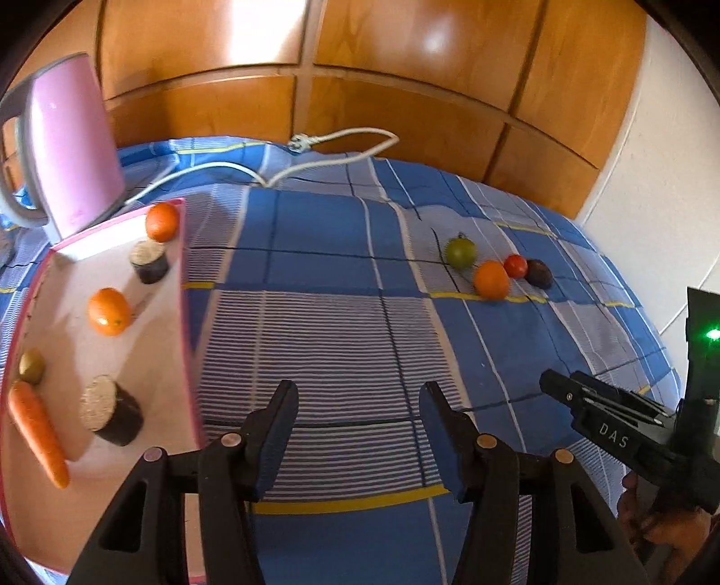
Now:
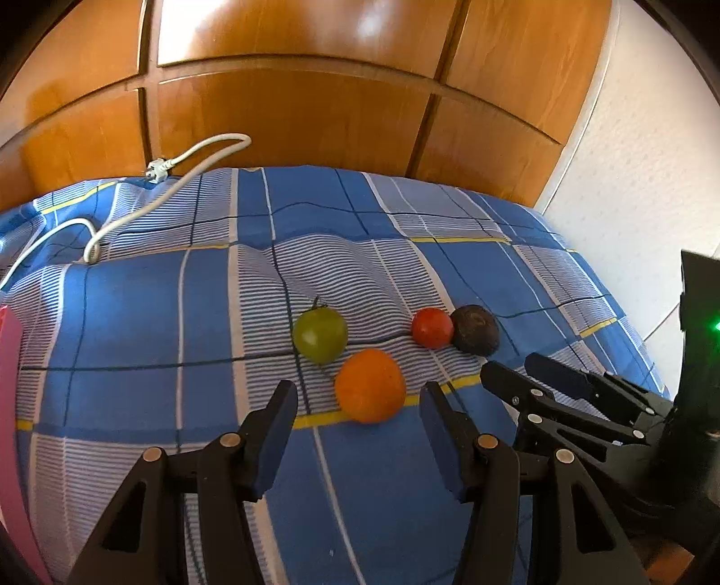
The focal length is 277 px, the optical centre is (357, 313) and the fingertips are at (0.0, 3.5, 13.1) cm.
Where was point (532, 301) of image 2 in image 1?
[571, 274]
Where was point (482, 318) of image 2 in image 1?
[543, 266]
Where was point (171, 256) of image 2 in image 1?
[348, 198]
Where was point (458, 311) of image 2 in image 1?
[530, 261]
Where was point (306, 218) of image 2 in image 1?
[431, 196]
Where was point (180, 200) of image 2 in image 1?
[333, 167]
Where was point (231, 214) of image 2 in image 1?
[377, 184]
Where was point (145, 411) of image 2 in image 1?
[352, 278]
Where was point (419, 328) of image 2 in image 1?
[510, 263]
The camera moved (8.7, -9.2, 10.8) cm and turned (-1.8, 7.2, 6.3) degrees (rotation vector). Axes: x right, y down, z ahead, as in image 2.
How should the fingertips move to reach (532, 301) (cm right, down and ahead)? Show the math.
Match in image 1: (571, 274)
Lens distortion: too large to triangulate
Depth by eye ≈ 25.6 cm
Right of the camera ≈ 18.9 cm
Down from the camera ≈ -1.3 cm
Offset = (right, down, depth) - fingertips = (18.9, -1.3, 25.6) - (0.0, 3.5, 13.1) = (18.9, -4.8, 12.5) cm
Would the fingertips close on that exact spot? no
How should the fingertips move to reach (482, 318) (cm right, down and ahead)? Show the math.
Match in image 1: (543, 266)
Lens distortion: too large to triangulate
Depth by eye ≈ 19.3 cm
Right of the camera ≈ 9.4 cm
Down from the camera ≈ 0.4 cm
Offset = (right, down, depth) - fingertips = (9.4, 0.4, 19.3) - (0.0, 3.5, 13.1) = (9.4, -3.1, 6.2) cm
Would the fingertips close on that exact spot? no
